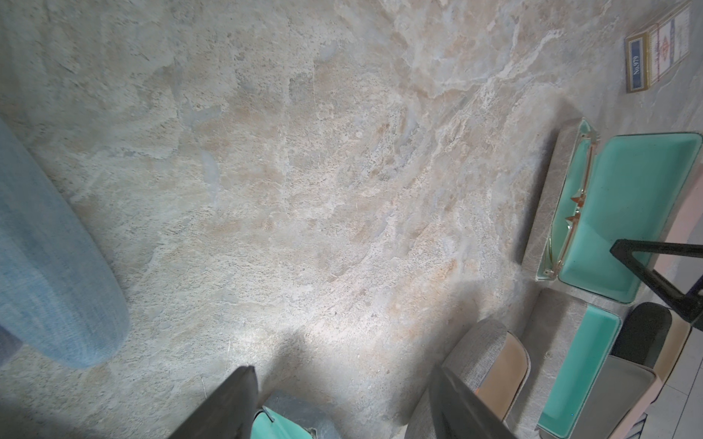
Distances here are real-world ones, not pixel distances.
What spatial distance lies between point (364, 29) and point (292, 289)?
194 millimetres

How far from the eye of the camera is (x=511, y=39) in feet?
0.80

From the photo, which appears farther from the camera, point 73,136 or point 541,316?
point 541,316

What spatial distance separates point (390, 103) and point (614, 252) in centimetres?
29.0

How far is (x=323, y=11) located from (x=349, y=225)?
0.14 metres

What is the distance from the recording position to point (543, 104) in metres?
0.27

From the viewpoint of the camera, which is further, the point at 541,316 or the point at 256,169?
the point at 541,316

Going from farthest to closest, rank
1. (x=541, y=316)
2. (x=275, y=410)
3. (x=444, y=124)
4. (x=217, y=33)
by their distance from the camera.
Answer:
(x=541, y=316) > (x=444, y=124) > (x=275, y=410) > (x=217, y=33)

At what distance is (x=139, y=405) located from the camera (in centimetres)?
17.5

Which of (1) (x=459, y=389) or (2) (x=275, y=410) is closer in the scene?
(1) (x=459, y=389)

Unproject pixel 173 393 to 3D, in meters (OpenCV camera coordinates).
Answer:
(-0.135, 0.124, 0.182)

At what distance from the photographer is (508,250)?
0.29 meters

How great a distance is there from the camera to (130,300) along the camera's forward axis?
0.16 metres

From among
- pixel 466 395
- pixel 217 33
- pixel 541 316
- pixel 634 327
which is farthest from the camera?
pixel 634 327

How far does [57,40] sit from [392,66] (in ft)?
0.66

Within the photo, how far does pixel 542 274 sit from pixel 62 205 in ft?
1.37

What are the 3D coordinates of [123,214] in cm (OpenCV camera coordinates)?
(-14.3, -0.3, 15.5)

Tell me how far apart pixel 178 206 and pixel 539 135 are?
0.34m

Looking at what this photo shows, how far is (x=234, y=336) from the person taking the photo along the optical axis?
0.19 meters

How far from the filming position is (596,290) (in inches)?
11.57

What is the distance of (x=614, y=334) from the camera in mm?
312

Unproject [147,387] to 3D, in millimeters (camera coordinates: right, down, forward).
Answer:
(-148, 114, 175)

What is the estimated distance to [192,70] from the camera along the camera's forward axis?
0.515 ft
